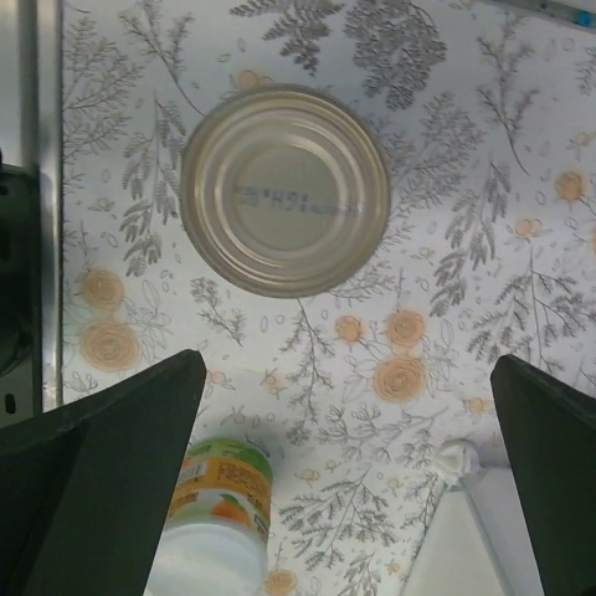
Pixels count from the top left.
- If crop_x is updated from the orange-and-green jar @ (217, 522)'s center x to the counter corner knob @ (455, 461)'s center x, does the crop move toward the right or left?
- Right
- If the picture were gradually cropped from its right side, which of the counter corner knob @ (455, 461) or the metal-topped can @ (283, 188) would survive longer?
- The metal-topped can
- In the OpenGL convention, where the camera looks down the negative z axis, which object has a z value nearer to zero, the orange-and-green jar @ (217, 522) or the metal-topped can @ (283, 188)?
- The metal-topped can
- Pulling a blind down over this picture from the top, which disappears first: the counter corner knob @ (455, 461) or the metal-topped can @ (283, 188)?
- The metal-topped can
